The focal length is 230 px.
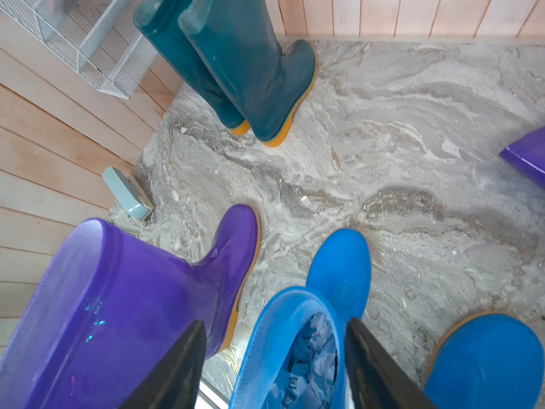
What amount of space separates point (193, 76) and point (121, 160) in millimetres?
400

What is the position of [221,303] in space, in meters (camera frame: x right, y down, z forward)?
(-0.079, 0.141, 0.355)

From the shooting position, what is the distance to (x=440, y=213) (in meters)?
0.35

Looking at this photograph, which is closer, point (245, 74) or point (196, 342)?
point (196, 342)

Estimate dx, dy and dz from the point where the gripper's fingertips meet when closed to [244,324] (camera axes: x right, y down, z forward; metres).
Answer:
(-0.050, 0.142, 0.299)

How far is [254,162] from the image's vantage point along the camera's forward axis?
49.8cm

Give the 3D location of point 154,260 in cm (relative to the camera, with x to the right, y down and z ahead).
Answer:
(-11.9, 5.2, 23.5)

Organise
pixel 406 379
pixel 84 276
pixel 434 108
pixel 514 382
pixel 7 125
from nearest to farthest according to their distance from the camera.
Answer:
pixel 406 379 → pixel 84 276 → pixel 514 382 → pixel 434 108 → pixel 7 125

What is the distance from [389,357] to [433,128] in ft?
1.43

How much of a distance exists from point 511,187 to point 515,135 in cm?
8.3

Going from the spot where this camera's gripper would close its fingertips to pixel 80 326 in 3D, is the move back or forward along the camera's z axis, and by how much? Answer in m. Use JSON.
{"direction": "forward", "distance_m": 0.080}

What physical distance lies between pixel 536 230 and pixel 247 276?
0.43m

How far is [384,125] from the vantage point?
42.4 cm

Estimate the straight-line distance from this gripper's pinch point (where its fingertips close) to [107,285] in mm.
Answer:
160

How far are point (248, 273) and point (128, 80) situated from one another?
45.2 cm

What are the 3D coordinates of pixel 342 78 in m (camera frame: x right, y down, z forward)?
(0.153, -0.256, 0.491)

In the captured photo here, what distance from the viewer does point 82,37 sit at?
0.48 m

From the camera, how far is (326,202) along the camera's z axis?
41.4 centimetres

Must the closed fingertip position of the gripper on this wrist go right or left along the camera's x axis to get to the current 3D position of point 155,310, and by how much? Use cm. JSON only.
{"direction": "left", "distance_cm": 11.8}

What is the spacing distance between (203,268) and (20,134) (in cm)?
47.7

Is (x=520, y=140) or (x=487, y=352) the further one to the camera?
(x=520, y=140)

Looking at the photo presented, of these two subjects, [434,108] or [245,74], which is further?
[434,108]

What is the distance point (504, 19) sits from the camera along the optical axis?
1.295 feet

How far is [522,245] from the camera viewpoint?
30.4 cm

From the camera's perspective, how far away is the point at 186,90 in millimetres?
662

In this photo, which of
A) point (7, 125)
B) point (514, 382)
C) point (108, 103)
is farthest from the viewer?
point (108, 103)

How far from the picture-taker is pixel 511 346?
0.821ft
